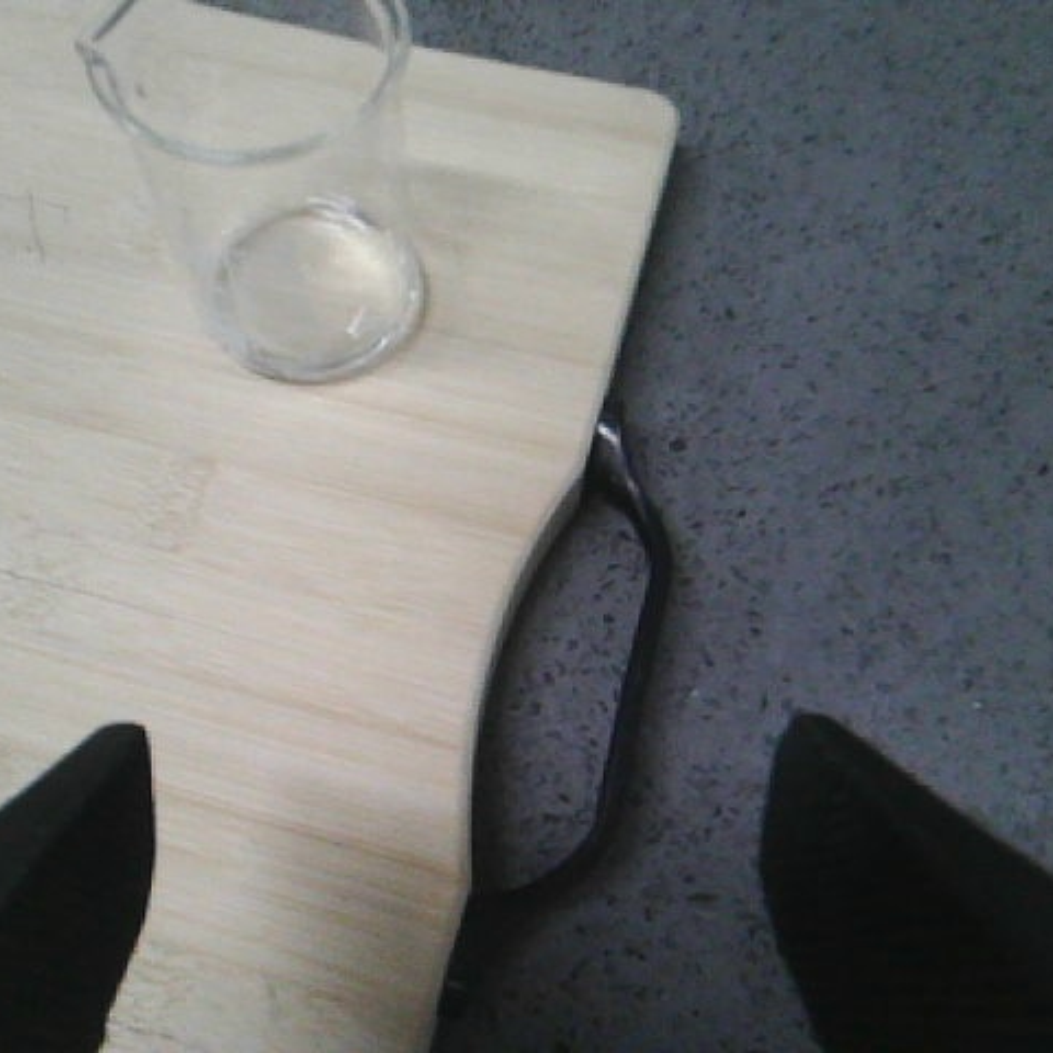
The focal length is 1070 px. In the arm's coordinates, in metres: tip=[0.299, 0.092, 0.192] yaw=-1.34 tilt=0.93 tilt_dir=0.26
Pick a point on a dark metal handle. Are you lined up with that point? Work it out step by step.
Dark metal handle: pixel (494, 911)
Spot straight below the gripper: (499, 916)
Gap right in the picture ≈ -0.001 m
Gap up in the picture ≈ 0.001 m
Picture right, in the arm's axes = (cos(yaw), sin(yaw)) = (cos(-1.34), sin(-1.34)) = (0.229, -0.973)
Picture up, in the arm's axes = (-sin(yaw), cos(yaw)) = (0.973, 0.229)
Move = gap right · picture right + gap up · picture up = -0.001 · (0.229, -0.973) + 0.001 · (0.973, 0.229) = (0.001, 0.001) m
Target = tip + move = (0.299, 0.092) + (0.001, 0.001) = (0.300, 0.093) m
Distance to move = √(0.001² + 0.001²) = 0.001 m
Lined up (within 0.02 m)? 0.001 < 0.02, so yes
